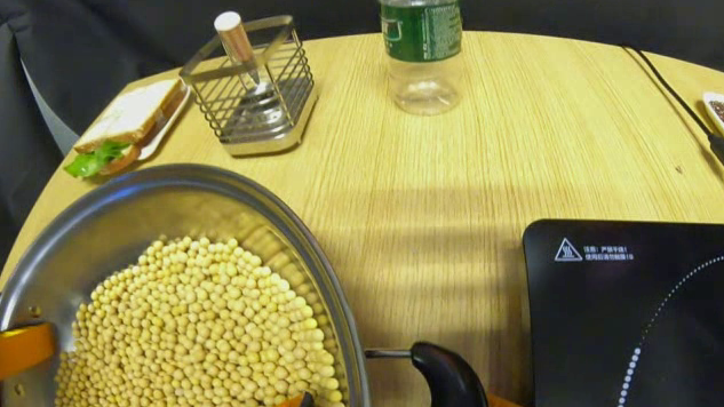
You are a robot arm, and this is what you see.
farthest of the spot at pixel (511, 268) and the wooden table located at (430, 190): The wooden table located at (430, 190).
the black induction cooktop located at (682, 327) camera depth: 10.6 cm.
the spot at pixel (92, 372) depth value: 16.1 cm.
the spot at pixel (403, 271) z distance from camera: 19.1 cm.
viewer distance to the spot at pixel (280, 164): 26.7 cm.
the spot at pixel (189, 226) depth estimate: 19.5 cm.
